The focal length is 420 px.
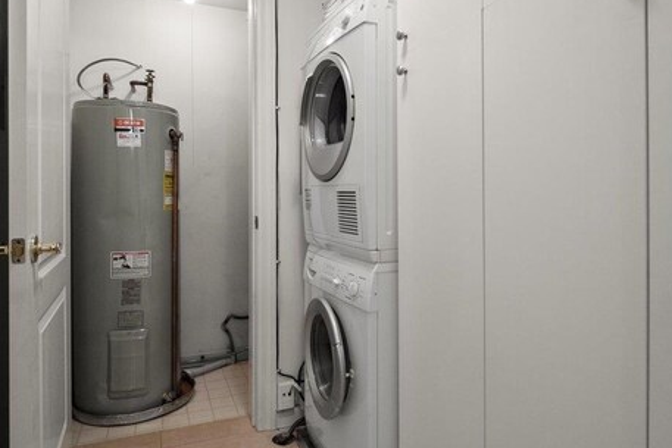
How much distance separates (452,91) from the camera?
103cm

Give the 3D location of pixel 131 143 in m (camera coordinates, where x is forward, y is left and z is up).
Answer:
(2.13, 1.03, 0.42)

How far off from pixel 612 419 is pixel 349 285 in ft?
2.84

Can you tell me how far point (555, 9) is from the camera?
0.74 m

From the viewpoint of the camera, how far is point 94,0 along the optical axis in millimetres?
2595

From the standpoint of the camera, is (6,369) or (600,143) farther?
(6,369)

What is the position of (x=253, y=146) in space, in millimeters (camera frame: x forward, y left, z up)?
(2052, 403, 389)

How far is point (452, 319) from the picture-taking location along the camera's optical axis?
1.09 metres

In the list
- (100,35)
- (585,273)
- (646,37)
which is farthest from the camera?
(100,35)

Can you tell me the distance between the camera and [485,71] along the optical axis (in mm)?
923

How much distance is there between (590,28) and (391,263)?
0.88 m

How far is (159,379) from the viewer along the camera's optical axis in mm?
2280

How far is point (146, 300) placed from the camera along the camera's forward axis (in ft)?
7.32

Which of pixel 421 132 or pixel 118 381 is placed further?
pixel 118 381

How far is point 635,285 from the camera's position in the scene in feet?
2.13

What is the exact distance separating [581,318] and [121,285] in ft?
6.90

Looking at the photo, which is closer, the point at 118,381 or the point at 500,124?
the point at 500,124

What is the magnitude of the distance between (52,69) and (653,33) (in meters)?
1.54

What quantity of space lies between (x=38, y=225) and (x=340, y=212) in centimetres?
90

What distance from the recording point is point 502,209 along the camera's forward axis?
901 mm

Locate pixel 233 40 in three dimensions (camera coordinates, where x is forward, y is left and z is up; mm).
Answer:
(2921, 730, 1317)

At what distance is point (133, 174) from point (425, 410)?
5.85ft

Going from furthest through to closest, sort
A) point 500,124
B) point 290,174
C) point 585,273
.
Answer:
point 290,174 > point 500,124 > point 585,273
